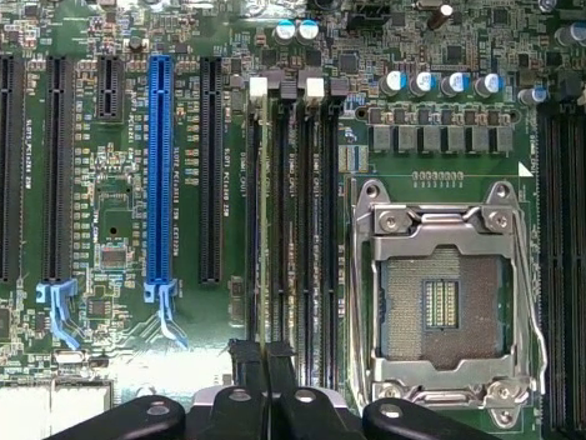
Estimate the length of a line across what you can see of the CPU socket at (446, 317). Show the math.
Actual span ≈ 8.3 cm
Edge pixels: (445, 406), (449, 204)
Span in pixels = √((449 - 445)² + (406 - 204)²) = 202 px
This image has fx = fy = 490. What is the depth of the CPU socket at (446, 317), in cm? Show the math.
Distance = focal length · actual span / span in pixels = 490 · 8.3 / 202 = 20.1 cm
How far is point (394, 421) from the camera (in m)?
0.093
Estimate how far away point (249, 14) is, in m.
0.208
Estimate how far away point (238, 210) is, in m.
0.204
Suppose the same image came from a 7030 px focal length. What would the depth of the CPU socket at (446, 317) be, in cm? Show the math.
Distance = focal length · actual span / span in pixels = 7030 · 8.3 / 202 = 288.9 cm
